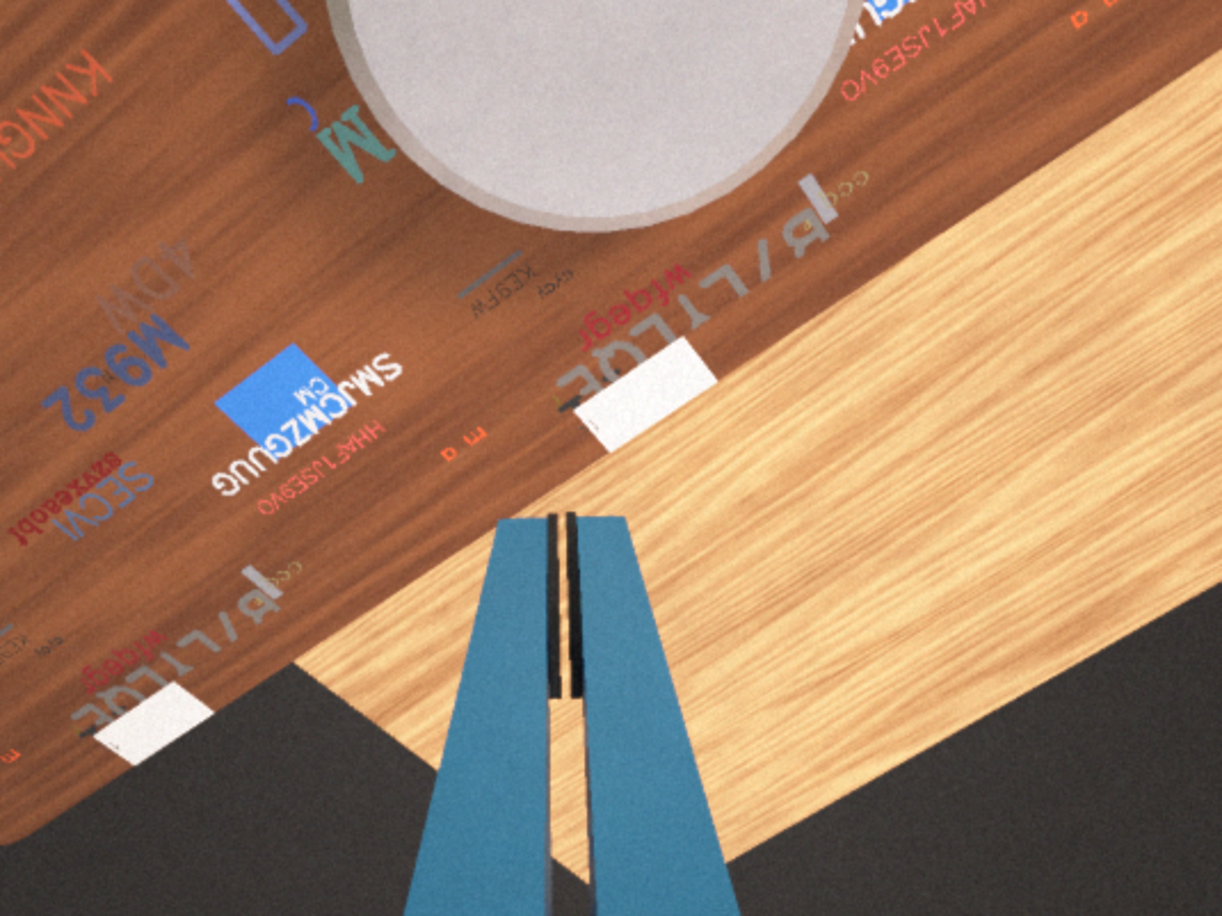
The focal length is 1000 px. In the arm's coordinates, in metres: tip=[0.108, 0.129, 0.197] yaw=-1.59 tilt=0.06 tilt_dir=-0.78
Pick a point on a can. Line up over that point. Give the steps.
Can: pixel (595, 1)
Spot straight below the gripper: (530, 200)
Gap right in the picture ≈ 0.010 m
Gap up in the picture ≈ 0.042 m
Picture right, in the arm's axes = (cos(yaw), sin(yaw)) = (cos(-1.59), sin(-1.59)) = (-0.019, -1.000)
Picture up, in the arm's axes = (-sin(yaw), cos(yaw)) = (1.000, -0.019)
Move = gap right × picture right + gap up × picture up = 0.010 × (-0.019, -1.000) + 0.042 × (1.000, -0.019) = (0.042, -0.011) m
New position = tip + move = (0.108, 0.129) + (0.042, -0.011) = (0.150, 0.118) m
Length of the move = √(0.042² + (-0.011)²) = 0.043 m
Lined up before moving (within 0.02 m)? 0.043 ≥ 0.02, so no
